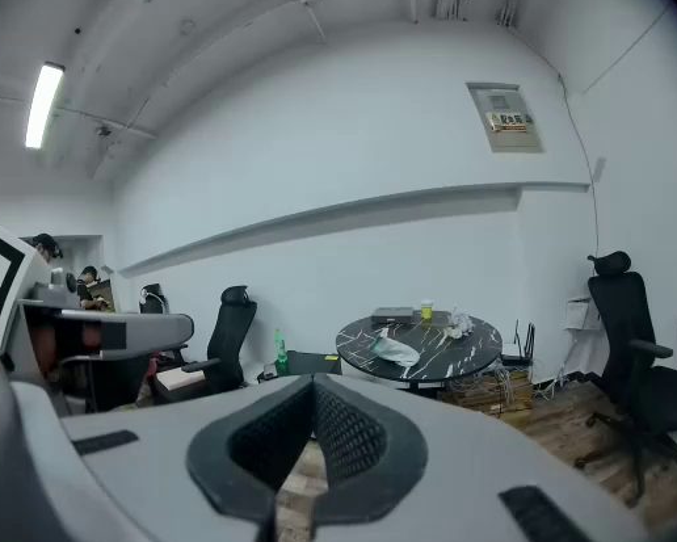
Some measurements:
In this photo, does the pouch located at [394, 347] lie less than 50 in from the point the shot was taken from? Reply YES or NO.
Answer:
YES
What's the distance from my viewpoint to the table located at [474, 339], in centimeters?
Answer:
~77.8 cm
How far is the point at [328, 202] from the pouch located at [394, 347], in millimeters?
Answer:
~949 mm
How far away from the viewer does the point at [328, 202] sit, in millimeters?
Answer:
~1249 mm
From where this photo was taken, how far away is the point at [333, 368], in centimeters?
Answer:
~116.4 cm
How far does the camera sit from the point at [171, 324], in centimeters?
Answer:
~11.3 cm
